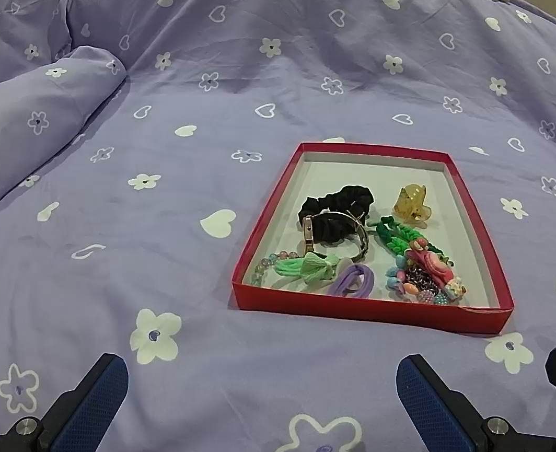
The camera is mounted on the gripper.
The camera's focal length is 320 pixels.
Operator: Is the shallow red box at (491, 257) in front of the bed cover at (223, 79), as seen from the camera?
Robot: yes
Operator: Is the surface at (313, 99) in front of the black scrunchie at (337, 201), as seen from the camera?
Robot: no
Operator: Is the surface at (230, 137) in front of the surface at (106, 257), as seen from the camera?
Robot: no
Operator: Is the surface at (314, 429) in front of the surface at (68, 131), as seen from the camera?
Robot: yes
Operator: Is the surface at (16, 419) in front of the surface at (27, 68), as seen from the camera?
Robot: yes
